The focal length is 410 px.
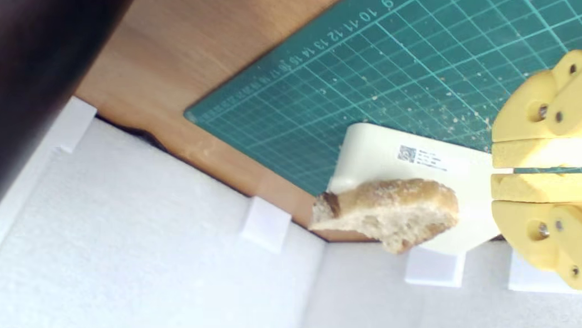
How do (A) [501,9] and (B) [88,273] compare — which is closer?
(A) [501,9]

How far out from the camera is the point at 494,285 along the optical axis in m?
0.468

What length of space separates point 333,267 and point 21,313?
437 millimetres

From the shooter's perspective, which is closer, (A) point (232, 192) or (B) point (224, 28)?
(B) point (224, 28)

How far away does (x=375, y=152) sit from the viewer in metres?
0.348

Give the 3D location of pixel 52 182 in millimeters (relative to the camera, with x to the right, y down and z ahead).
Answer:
(-283, 22, 473)

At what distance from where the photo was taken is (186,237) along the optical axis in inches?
22.03

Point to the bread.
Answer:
(388, 211)

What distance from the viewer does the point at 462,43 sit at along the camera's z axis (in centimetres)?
25.9

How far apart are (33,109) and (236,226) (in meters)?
0.463

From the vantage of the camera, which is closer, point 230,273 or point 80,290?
point 80,290

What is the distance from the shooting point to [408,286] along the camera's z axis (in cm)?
55.1

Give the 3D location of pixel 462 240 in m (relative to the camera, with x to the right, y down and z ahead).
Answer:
(0.149, 0.067, 0.371)

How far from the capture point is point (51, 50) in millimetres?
165

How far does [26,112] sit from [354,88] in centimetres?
23.1

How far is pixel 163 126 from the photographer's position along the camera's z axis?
19.81 inches

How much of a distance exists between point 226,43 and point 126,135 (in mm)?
268

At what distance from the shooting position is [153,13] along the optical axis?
323mm
